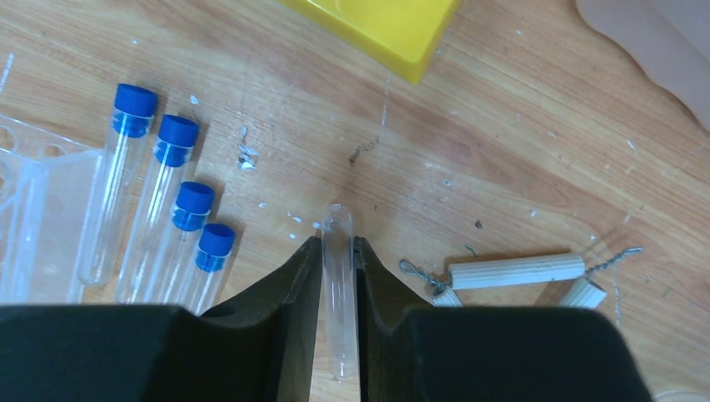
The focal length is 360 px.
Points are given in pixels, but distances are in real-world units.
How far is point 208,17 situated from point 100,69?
1.79 inches

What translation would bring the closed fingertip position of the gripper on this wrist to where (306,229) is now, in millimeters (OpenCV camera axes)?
(-13, -7, 1)

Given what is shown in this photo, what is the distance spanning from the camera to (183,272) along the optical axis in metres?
0.149

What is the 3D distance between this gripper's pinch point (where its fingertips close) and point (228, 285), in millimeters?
52

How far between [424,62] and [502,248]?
0.084 meters

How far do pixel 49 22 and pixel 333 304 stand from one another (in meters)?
0.151

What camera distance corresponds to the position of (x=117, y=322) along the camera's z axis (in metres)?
0.033

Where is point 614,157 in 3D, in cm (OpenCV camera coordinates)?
(10.6, -1.6, 14.4)

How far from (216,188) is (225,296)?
0.161 feet

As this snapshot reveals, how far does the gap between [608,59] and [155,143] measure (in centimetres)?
17.4

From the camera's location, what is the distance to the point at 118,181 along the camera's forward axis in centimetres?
13.7

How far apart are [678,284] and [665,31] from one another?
0.118 meters

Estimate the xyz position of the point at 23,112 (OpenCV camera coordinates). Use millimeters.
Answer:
(-126, -33, 136)

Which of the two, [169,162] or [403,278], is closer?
[169,162]

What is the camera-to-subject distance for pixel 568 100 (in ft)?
0.453

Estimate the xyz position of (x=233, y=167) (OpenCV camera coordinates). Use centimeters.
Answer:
(-4.7, -1.2, 14.3)

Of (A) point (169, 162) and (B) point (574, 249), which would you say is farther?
(B) point (574, 249)

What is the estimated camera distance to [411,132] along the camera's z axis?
141 millimetres

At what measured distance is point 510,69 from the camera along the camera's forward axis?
13.5 cm

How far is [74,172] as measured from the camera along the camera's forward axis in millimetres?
137

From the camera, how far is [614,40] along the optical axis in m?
0.125

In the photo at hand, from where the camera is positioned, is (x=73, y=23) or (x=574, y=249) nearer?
(x=73, y=23)

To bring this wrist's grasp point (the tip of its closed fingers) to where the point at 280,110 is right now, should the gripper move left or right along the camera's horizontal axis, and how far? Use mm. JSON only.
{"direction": "left", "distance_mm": 21}

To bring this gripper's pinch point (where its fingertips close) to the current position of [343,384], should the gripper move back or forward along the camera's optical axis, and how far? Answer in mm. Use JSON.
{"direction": "forward", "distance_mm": 22}

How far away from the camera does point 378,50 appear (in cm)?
12.4
